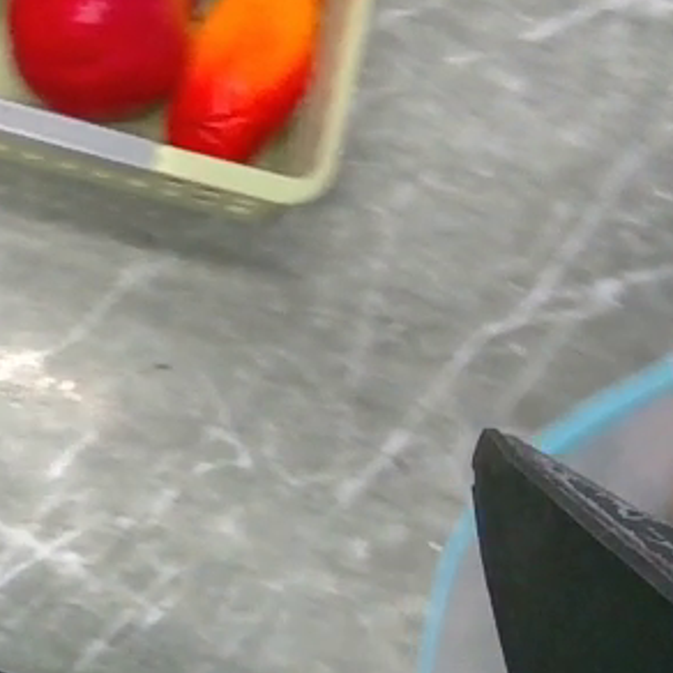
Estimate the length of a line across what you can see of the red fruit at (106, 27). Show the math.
Real span ≈ 7.0 cm
Edges: (8, 27), (187, 27)
Apparent span = 187 − 8 = 179 px
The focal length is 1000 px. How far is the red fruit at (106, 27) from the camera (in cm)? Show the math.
Depth = focal length × real span / apparent span = 1000 × 7.0 / 179 = 39.1 cm
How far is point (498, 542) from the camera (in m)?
0.134
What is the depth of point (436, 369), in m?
0.454
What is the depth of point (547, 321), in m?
0.468
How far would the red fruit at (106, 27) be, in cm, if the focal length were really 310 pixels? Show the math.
Depth = focal length × real span / apparent span = 310 × 7.0 / 179 = 12.1 cm
